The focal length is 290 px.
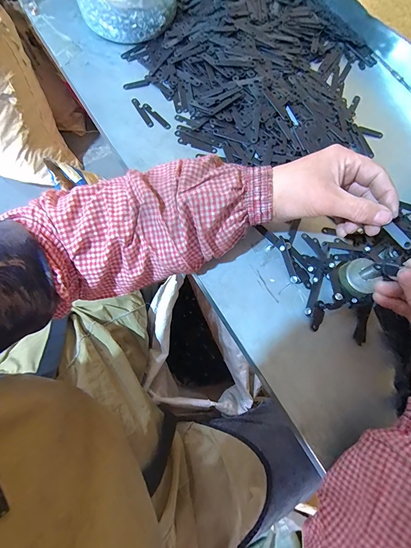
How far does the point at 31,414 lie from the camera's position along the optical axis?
0.761 feet

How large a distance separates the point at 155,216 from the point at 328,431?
0.267 meters

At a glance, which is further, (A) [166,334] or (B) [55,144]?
(B) [55,144]

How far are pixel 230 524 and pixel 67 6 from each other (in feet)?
2.622

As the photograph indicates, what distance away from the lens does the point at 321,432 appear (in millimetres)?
287

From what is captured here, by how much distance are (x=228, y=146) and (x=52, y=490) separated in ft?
1.254

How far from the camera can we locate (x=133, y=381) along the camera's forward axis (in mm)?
473

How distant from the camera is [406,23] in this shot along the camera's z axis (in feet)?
3.363

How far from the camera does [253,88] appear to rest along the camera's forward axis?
380 millimetres

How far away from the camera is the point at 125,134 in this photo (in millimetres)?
384

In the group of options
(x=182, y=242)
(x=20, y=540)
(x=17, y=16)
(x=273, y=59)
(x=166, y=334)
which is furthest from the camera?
(x=17, y=16)

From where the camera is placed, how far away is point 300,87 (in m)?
0.395

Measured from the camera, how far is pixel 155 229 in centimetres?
28.1

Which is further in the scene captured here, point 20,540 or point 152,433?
point 152,433

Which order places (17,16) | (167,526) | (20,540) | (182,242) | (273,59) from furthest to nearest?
1. (17,16)
2. (273,59)
3. (167,526)
4. (182,242)
5. (20,540)

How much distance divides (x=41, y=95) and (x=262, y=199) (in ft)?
3.838

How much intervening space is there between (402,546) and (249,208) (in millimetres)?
283

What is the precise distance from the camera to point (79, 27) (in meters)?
0.442

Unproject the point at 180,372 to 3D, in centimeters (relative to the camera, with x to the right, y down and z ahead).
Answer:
(-7.2, 28.0, 83.4)

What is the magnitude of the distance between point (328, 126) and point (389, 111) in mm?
100

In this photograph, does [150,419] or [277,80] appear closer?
[277,80]

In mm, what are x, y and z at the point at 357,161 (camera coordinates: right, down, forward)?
(136, -101, 263)

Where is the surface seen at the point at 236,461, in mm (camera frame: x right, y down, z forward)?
(47, 287, 451)
